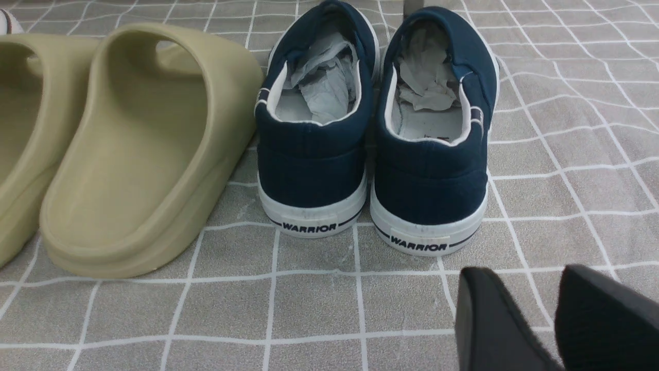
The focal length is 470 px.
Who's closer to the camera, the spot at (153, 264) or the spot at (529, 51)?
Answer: The spot at (153, 264).
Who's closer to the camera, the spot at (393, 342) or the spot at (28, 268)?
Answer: The spot at (393, 342).
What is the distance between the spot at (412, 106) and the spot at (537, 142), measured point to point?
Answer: 10.4cm.
